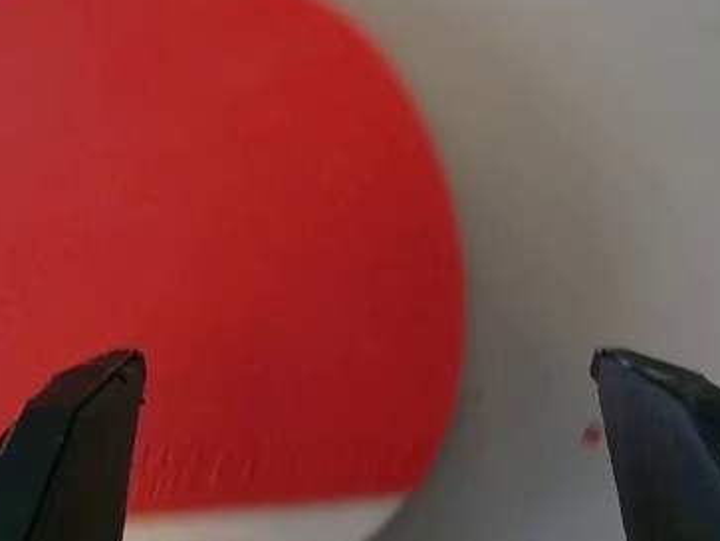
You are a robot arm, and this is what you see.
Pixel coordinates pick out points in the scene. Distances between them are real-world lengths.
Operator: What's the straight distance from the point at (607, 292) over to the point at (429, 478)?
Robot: 2.5in
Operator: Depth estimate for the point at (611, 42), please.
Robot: 8.6in
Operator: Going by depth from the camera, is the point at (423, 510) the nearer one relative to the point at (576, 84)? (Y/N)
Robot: Y
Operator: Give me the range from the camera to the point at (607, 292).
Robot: 7.5in
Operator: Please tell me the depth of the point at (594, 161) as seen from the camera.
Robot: 8.1in
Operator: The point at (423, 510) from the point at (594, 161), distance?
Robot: 3.9in
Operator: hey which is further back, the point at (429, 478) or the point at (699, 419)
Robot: The point at (429, 478)
